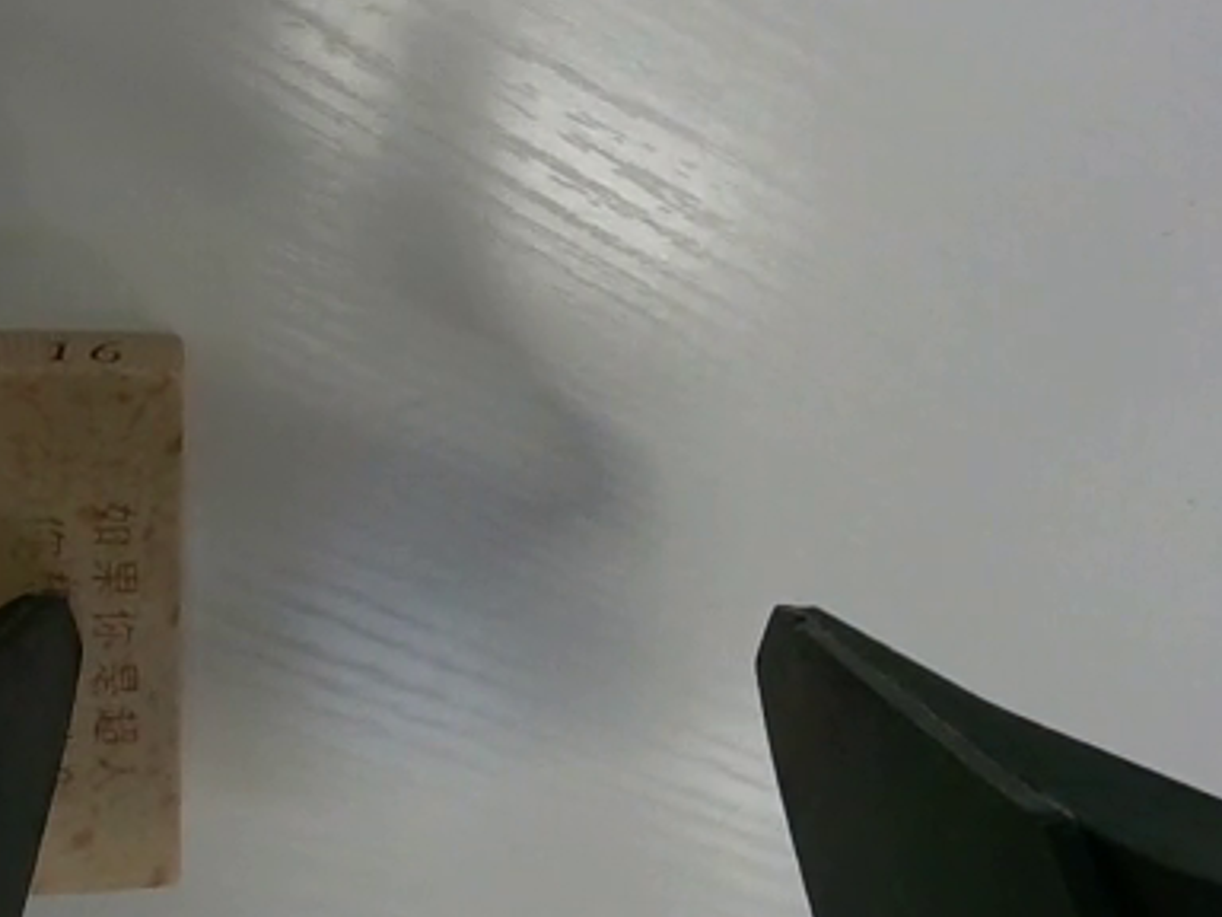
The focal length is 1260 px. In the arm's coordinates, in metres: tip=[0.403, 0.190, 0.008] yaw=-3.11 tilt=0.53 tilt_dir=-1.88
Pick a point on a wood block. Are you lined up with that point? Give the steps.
Wood block: at (77, 412)
Where the gripper would land: (374, 548)
Error right in the picture: about -0.036 m
Error up in the picture: about 0.026 m
Picture right, in the arm's axes = (cos(yaw), sin(yaw)) = (cos(-3.11), sin(-3.11)) = (-1.000, -0.032)
Picture up, in the arm's axes = (-sin(yaw), cos(yaw)) = (0.032, -1.000)
Move = error right * picture right + error up * picture up = -0.036 * (-1.000, -0.032) + 0.026 * (0.032, -1.000) = (0.037, -0.025) m
Goal = tip + move = (0.403, 0.190) + (0.037, -0.025) = (0.440, 0.165) m
Length of the move = sqrt(0.037^2 + (-0.025)^2) = 0.045 m
Lined up (within 0.02 m)? 0.045 >= 0.02, so no
